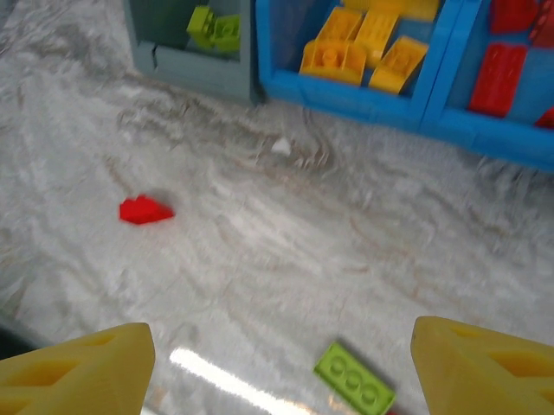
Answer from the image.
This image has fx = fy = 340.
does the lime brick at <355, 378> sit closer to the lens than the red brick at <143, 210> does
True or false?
true

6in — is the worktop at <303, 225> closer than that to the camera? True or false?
false

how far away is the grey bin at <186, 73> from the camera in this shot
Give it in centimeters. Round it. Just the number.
35

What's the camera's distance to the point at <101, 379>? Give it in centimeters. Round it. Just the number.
7

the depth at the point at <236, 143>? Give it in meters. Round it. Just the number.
0.37

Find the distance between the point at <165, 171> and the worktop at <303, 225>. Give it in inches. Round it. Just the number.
7

